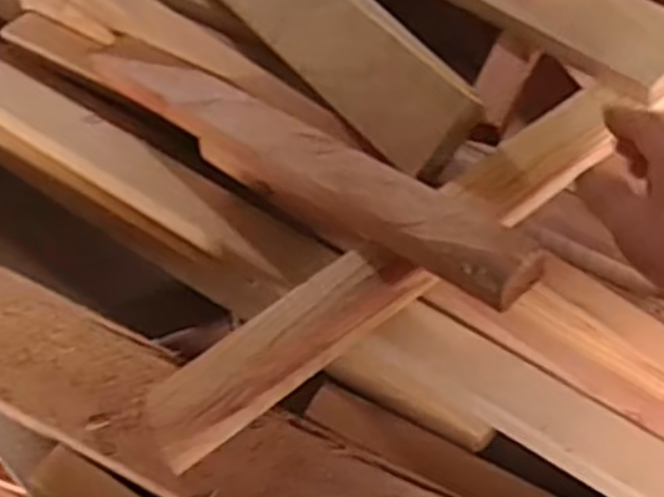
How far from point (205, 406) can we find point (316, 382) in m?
0.129

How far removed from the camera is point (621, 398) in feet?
1.752

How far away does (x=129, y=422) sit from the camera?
55.1 centimetres

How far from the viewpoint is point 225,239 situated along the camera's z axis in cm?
64.6

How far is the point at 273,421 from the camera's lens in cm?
53.5

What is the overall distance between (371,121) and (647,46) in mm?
210

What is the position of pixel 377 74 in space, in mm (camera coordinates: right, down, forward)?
(37, -131, 634)

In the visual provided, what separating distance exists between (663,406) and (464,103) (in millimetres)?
250

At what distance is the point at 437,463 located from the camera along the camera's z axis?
564 mm

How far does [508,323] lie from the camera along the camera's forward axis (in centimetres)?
56.3

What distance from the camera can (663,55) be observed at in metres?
0.578

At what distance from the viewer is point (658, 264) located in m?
0.419

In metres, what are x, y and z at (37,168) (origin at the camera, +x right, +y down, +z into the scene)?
(-0.252, -0.067, 0.764)

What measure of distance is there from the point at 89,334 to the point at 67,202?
202 mm

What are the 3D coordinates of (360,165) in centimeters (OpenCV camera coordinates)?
(2.2, -5.5, 56.2)

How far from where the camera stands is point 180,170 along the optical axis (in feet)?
2.303

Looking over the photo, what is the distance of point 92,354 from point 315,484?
0.610 feet
